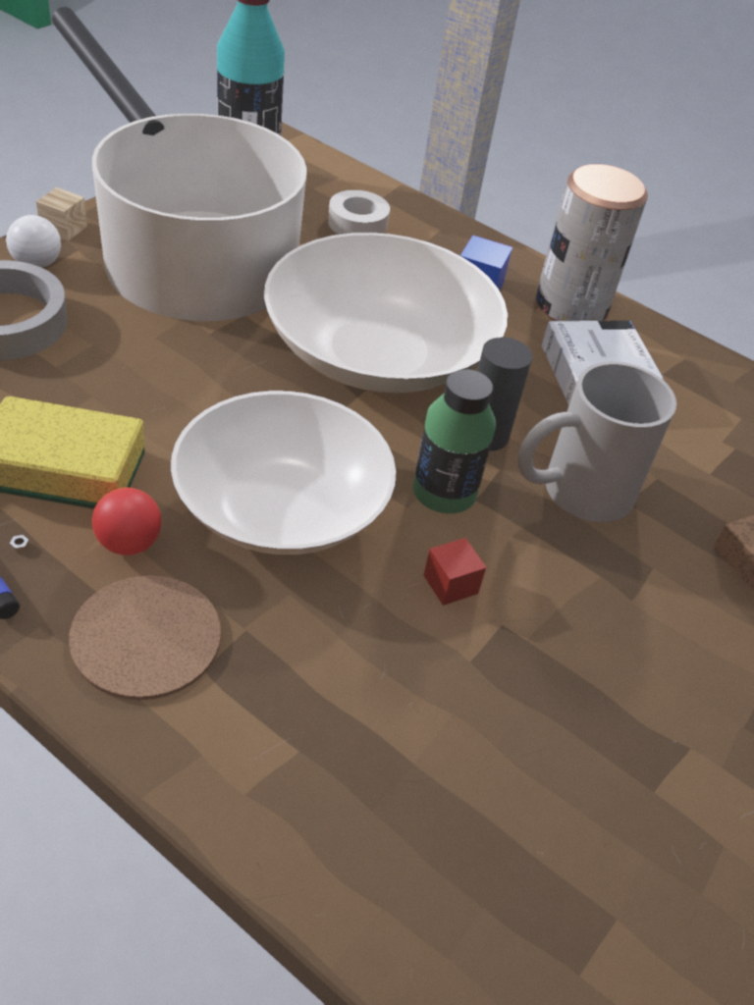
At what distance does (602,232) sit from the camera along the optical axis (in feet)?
2.671

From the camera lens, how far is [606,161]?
3.100 meters

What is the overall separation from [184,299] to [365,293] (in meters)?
0.154

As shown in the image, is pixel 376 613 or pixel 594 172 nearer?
pixel 376 613

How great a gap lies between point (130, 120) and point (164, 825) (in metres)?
0.610

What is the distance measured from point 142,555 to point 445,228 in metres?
0.487

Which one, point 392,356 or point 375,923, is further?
point 392,356

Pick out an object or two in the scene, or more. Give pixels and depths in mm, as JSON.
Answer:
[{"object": "cylinder", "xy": [506, 381], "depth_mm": 714}, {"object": "ball", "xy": [127, 521], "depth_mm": 625}]

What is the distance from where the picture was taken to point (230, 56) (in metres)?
0.883

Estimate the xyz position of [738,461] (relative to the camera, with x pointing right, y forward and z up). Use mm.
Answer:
(280, 787, 32)

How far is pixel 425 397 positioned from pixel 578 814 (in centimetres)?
35.3

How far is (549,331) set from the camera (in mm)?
842

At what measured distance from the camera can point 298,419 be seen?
726 mm

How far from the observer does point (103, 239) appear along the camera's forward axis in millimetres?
829

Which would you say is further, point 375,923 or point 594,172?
point 594,172

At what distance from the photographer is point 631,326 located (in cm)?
85.1

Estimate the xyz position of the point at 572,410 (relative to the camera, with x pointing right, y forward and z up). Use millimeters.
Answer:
(133, 688, 62)

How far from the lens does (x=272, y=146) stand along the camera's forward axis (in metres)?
0.874
